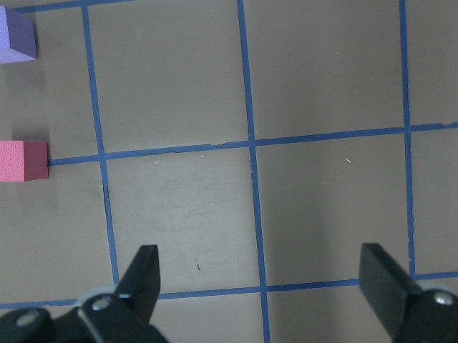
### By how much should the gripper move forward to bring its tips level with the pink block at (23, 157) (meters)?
0.314 m

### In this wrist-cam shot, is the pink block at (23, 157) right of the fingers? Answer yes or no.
no

